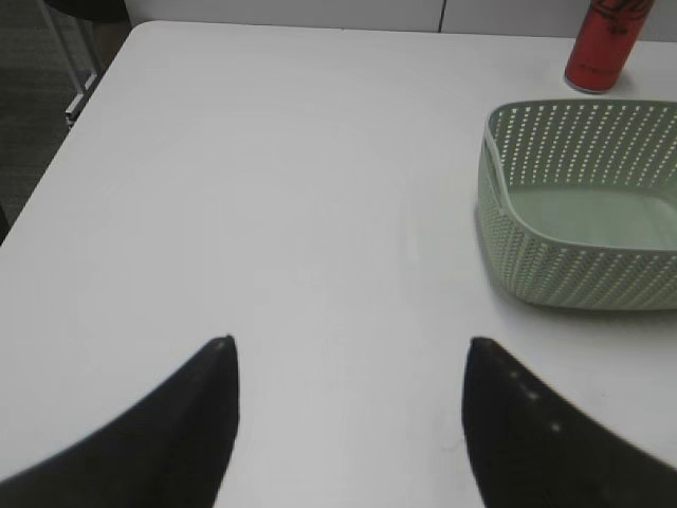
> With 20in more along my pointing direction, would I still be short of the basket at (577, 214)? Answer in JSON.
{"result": false}
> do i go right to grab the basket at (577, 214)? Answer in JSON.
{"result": true}
